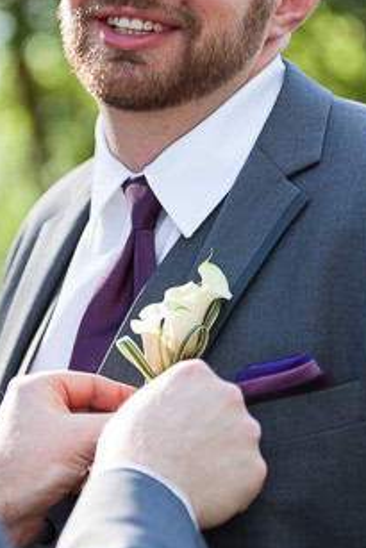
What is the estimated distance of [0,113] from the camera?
66.3ft

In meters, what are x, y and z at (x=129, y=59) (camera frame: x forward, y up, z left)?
(2.62, 0.49, 0.12)

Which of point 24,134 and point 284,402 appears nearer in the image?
point 284,402

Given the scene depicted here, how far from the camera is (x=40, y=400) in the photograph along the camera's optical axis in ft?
7.15

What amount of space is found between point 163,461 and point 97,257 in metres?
1.10

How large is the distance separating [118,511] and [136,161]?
50.7 inches

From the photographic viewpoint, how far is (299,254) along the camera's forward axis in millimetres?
2340

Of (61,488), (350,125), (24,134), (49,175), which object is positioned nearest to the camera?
(61,488)

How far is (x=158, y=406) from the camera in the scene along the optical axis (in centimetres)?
186

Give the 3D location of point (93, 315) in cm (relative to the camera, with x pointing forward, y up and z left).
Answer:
(254, -9, 20)

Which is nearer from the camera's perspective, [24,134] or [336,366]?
[336,366]

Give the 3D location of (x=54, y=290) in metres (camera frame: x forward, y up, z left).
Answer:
(2.86, -0.04, 0.32)

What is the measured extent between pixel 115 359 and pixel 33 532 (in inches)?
15.0

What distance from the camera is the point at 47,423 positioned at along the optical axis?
2.14 meters

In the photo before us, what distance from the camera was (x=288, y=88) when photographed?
8.66 ft

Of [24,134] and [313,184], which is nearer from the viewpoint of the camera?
[313,184]

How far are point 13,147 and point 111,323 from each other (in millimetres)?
20426

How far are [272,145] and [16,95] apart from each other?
16332 mm

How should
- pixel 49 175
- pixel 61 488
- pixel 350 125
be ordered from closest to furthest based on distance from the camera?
pixel 61 488
pixel 350 125
pixel 49 175

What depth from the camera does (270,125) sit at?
256 centimetres

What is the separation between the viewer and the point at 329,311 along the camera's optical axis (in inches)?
89.8

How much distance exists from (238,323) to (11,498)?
0.56 meters

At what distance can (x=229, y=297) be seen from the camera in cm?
220
